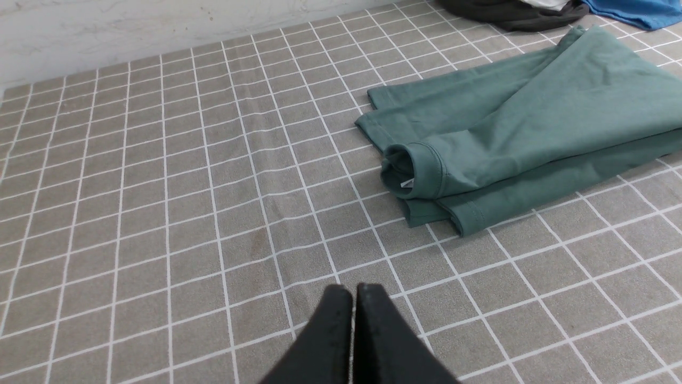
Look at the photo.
- less depth (the surface at <367, 132> vs the surface at <483, 316>): the surface at <483, 316>
- viewer distance to the surface at <79, 360>: 38.3 cm
- the surface at <189, 130> depth estimate: 59.7 cm
- Distance (the surface at <367, 132>, the surface at <483, 316>): 25.3 cm
